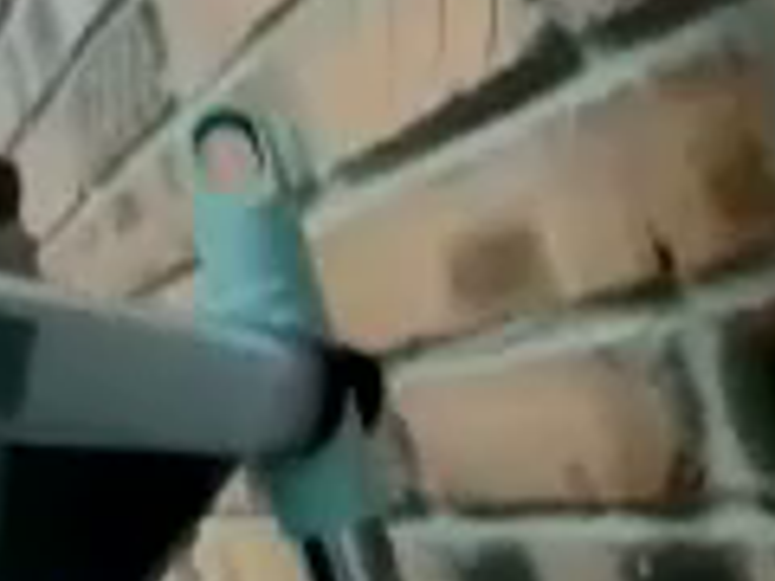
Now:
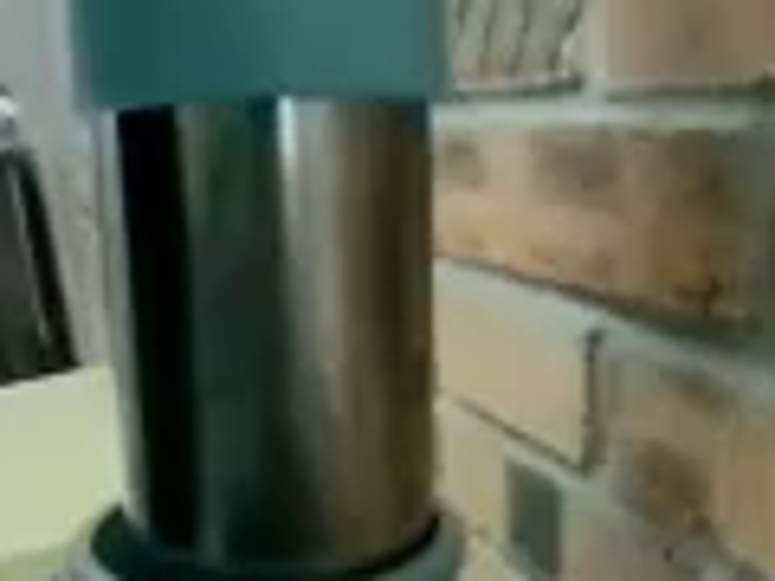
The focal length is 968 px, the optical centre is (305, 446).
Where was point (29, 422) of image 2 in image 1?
out of view
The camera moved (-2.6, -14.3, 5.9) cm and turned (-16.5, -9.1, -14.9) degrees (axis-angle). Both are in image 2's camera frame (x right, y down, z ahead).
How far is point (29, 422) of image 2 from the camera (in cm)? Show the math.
Match in image 1: out of view, so can't triangulate
Depth: about 124.5 cm
